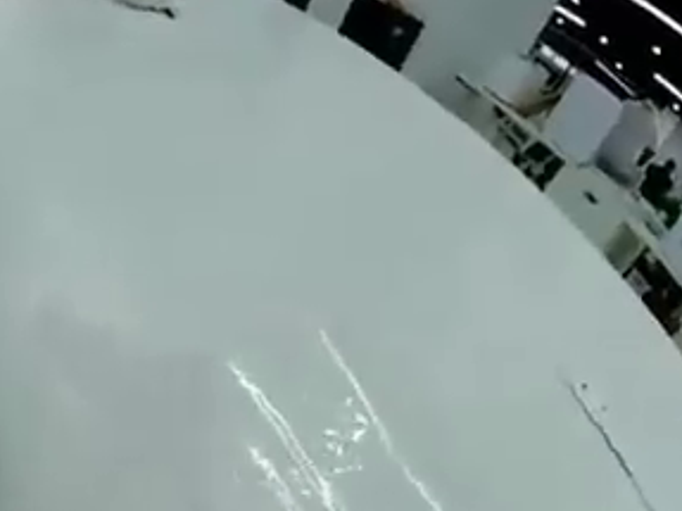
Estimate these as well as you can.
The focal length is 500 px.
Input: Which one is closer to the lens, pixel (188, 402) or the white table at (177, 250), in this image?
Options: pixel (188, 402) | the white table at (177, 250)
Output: pixel (188, 402)
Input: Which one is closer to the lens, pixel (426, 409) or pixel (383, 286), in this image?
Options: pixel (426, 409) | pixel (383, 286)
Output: pixel (426, 409)
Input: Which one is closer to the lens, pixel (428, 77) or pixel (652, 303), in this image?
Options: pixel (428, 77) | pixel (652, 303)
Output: pixel (428, 77)
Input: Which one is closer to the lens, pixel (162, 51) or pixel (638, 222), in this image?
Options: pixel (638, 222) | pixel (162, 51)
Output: pixel (162, 51)
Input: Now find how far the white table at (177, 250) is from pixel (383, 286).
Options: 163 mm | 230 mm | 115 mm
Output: 163 mm
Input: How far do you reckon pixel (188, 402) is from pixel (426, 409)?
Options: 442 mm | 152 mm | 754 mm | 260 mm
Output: 152 mm
